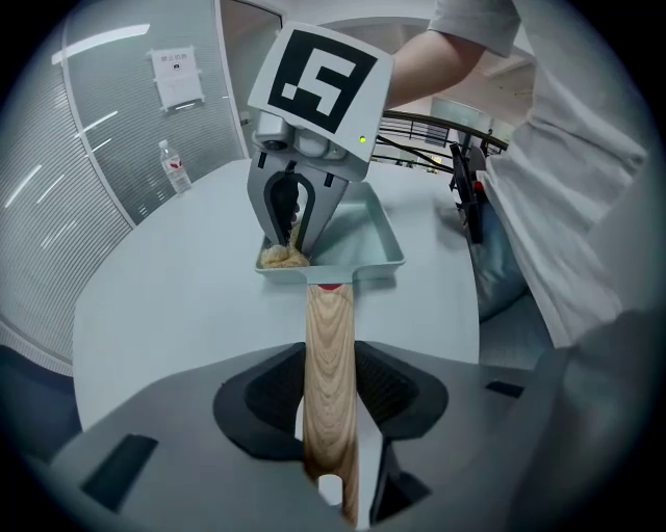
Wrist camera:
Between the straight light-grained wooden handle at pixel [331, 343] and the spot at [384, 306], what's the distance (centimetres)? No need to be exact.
8 cm

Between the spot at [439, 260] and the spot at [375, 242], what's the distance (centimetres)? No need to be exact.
10 cm

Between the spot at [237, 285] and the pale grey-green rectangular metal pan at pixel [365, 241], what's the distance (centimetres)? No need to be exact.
19 cm

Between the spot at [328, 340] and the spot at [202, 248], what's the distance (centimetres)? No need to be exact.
28 cm

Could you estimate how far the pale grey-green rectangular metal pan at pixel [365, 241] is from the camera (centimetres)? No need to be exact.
22 cm

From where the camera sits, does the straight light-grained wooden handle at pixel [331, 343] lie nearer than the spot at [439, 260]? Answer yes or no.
yes

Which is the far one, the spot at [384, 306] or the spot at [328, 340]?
the spot at [384, 306]

